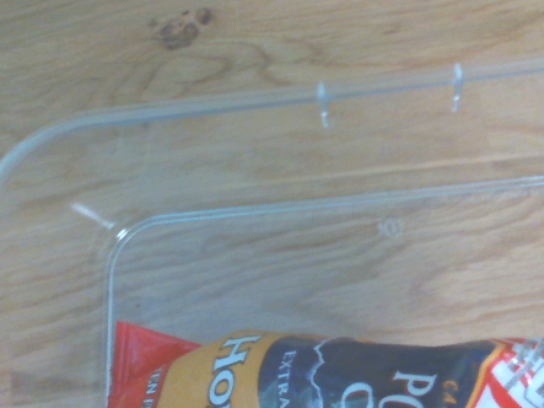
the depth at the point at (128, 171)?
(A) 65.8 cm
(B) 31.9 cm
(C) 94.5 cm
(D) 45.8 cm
(B)
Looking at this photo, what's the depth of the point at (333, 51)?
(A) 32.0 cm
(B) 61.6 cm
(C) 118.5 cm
(A)
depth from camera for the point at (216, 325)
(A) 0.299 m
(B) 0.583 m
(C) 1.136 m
(A)
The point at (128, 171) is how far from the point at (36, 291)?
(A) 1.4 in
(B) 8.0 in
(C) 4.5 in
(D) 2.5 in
(D)
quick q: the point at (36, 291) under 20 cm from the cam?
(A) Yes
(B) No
(B)
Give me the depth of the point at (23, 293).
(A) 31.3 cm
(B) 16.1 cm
(A)
